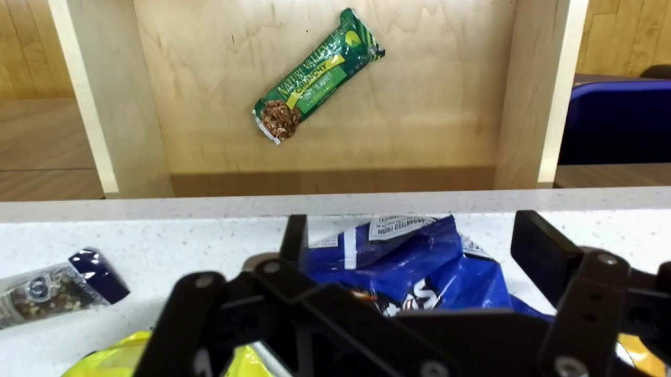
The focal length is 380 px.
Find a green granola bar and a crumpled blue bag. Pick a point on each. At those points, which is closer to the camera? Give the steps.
Green granola bar: at (320, 78), depth ≈ 35.0 cm
Crumpled blue bag: at (409, 267), depth ≈ 22.1 cm
Compare the depths: 22.1 < 35.0
Answer: crumpled blue bag
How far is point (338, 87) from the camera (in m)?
0.358
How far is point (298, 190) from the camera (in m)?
0.411
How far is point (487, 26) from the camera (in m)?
0.348
